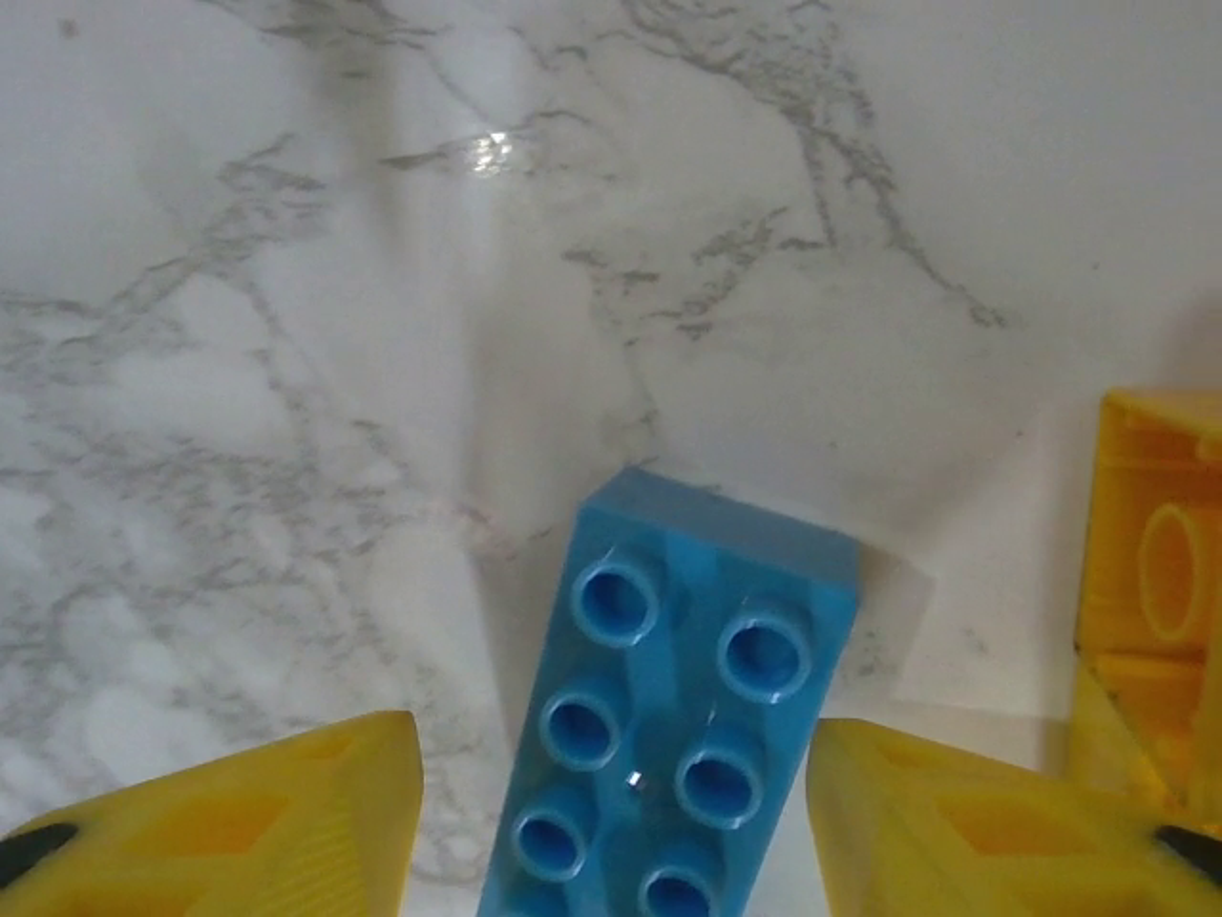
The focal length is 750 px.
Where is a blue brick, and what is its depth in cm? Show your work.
Location: (678, 717)
Edge pixels: (532, 684), (797, 767)
Span in pixels = sqrt((797 - 532)^2 + (767 - 684)^2) = 278 px
Real span ≈ 3.2 cm
Distance from the camera = focal length * real span / span in pixels = 750 * 3.2 / 278 = 8.6 cm
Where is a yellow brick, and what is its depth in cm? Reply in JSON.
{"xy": [1156, 575], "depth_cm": 7.2}
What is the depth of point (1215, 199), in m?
0.076
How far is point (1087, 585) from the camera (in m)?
0.084
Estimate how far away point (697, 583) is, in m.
0.082
